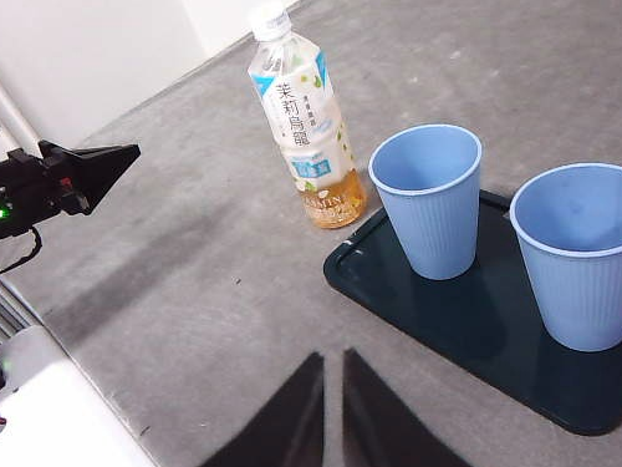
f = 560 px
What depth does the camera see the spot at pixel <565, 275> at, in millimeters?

323 millimeters

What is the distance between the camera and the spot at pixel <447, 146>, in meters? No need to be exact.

0.43 meters

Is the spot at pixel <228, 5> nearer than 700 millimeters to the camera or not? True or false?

False

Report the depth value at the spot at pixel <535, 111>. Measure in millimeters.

584 millimeters

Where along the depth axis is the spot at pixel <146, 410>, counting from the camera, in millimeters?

459 millimeters

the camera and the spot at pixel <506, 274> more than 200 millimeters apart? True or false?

True

